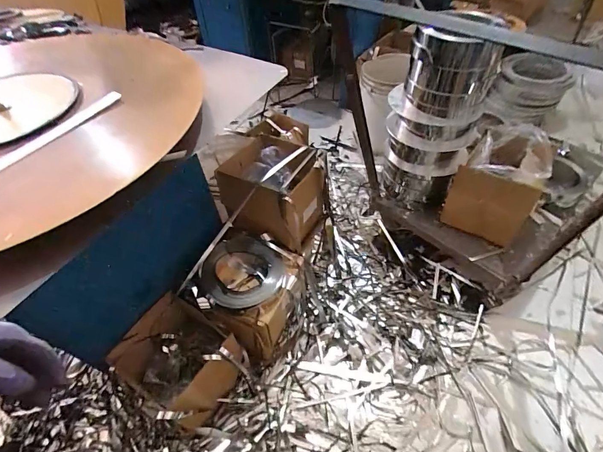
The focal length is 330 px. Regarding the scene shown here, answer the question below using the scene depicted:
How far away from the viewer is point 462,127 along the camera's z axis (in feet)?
3.401

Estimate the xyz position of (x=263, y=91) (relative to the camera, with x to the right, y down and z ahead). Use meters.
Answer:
(-0.106, -0.377, 0.922)

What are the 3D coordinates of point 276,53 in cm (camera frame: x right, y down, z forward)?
(-14.9, -100.1, 191.1)

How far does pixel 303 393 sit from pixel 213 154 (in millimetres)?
954

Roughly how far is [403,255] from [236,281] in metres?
0.763

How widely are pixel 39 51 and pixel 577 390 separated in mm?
1914

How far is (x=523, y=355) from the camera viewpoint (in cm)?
109.7

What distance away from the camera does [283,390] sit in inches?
40.48

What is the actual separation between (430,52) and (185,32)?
154.3cm

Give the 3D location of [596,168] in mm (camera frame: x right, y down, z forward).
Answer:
(1202, -236, 1355)

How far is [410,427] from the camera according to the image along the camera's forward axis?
37.81 inches

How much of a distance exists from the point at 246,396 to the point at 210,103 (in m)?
0.924

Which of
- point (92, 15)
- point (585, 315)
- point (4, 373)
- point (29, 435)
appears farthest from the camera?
point (92, 15)

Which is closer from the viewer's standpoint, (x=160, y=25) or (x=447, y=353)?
(x=447, y=353)

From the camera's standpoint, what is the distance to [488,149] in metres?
1.120

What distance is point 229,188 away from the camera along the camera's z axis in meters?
1.008

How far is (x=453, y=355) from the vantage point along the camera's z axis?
3.583 ft

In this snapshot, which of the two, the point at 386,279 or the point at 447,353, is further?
the point at 386,279

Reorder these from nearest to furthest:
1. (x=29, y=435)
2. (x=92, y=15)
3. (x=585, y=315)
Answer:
(x=29, y=435) → (x=585, y=315) → (x=92, y=15)

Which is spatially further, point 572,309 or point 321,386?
point 572,309

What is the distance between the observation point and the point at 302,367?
1076 mm

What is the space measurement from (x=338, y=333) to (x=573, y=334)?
31.81 inches

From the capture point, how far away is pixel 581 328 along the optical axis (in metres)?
1.151
